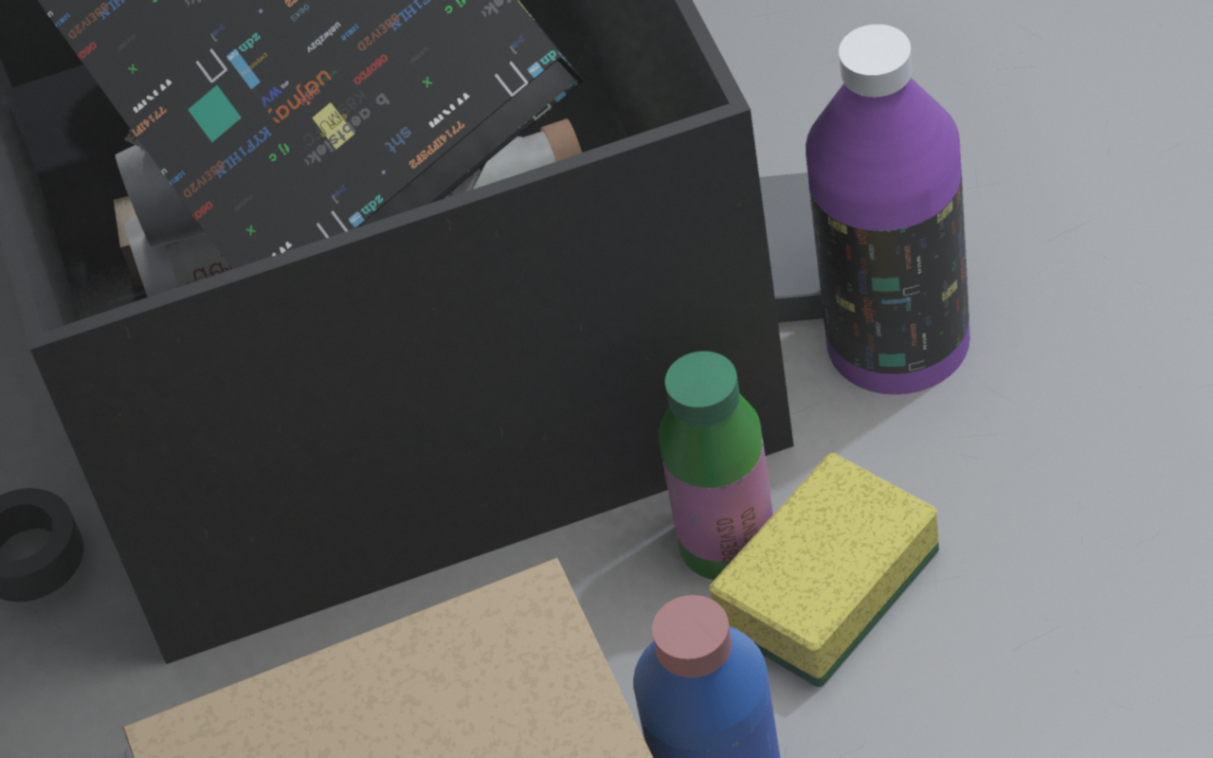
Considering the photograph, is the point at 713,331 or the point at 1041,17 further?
the point at 1041,17

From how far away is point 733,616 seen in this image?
50.30 inches

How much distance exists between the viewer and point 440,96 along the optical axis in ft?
4.06

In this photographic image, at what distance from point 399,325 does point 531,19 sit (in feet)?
0.46

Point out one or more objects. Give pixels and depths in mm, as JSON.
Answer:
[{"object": "sponge", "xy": [826, 568], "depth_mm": 1274}]

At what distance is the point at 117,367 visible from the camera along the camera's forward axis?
1178mm

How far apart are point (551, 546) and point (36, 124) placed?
1.326ft

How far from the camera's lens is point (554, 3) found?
1560 mm

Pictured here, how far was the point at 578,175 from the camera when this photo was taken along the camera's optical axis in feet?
3.89

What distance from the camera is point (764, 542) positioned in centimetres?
128.6

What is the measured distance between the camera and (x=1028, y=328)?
1.38m

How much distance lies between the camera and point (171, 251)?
1.39m

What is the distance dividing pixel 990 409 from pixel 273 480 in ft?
1.09

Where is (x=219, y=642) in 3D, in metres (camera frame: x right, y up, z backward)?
(-0.173, -0.118, -1.325)

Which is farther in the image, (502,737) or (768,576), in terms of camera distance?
(768,576)

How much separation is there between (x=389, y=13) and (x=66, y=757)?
0.35 m

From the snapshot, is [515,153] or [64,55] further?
[64,55]

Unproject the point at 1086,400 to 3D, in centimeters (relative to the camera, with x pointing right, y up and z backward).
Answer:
(21.9, -1.0, -135.2)
